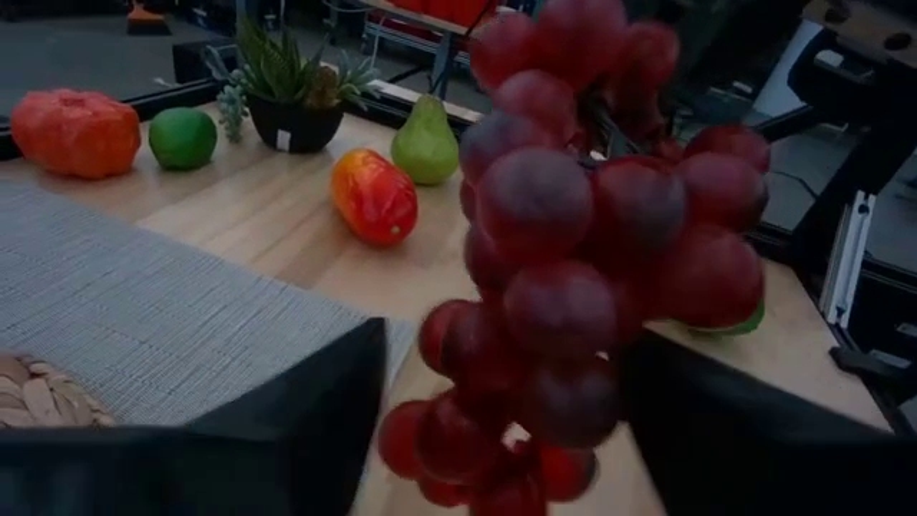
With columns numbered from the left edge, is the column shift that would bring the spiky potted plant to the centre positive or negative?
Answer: Positive
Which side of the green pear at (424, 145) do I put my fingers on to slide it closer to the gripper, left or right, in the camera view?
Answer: Left
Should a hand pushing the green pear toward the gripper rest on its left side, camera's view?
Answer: Yes
